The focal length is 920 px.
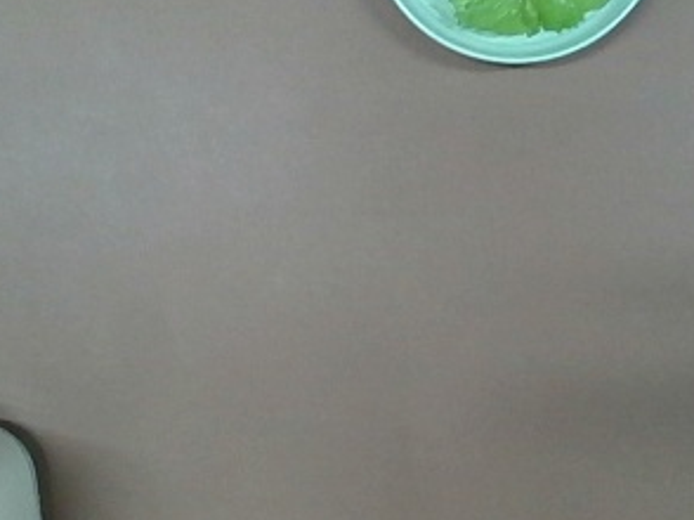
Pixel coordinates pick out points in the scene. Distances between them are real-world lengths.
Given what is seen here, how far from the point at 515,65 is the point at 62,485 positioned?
447 mm

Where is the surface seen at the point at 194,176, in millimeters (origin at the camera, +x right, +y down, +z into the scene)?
(-108, -59, 654)

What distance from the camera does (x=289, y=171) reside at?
0.649 m

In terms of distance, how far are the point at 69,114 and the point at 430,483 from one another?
14.54 inches

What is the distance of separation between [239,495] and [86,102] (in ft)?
0.994

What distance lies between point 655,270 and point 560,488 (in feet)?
0.554

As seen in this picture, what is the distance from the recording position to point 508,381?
648 millimetres

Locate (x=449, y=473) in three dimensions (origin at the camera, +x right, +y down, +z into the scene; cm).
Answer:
(7.4, 15.4, 65.5)

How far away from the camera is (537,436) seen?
649 mm

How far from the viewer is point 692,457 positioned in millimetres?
643

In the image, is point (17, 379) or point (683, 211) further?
point (17, 379)

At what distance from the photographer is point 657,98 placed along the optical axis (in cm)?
62.9

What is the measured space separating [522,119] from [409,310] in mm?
155

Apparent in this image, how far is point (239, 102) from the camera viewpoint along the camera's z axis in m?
0.648

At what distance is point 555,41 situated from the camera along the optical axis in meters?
0.618

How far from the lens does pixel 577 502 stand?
2.134 feet

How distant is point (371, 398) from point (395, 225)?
12.4cm

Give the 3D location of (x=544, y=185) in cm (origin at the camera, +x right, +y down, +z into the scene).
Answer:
(13.8, -5.2, 63.7)

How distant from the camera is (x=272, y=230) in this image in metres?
0.652
